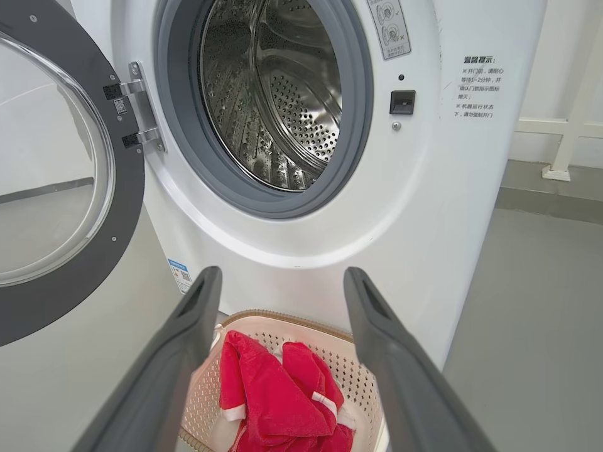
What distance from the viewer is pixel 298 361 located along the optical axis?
0.47 meters

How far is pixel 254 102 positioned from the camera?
688 mm

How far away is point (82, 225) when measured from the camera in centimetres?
45.8

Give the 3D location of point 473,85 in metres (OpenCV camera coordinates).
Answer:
(0.139, -0.114, 0.262)

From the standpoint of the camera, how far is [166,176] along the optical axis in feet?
1.82

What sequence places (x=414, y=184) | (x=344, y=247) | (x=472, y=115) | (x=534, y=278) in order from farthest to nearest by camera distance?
(x=534, y=278) → (x=344, y=247) → (x=414, y=184) → (x=472, y=115)

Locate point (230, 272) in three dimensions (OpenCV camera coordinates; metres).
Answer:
(-0.135, 0.090, 0.580)

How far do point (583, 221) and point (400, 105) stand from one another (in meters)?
0.96

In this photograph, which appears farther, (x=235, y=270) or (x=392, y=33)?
(x=235, y=270)

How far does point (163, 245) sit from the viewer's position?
0.67m

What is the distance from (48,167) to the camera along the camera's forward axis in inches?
16.24

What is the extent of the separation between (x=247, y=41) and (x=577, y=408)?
0.88 m

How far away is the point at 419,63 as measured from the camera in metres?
0.29

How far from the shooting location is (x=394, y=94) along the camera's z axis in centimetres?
30.9

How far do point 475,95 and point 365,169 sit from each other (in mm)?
131

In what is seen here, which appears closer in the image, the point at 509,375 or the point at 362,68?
the point at 362,68

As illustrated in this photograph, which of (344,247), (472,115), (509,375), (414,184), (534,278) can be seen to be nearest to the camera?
(472,115)

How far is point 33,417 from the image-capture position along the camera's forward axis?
1.650 ft

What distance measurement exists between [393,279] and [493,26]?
27.2 cm

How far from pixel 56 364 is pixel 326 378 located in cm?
57.6

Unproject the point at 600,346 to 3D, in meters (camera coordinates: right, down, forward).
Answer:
(0.546, 0.220, 0.594)

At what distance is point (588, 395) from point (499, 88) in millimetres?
556

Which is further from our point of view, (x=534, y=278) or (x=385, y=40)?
(x=534, y=278)
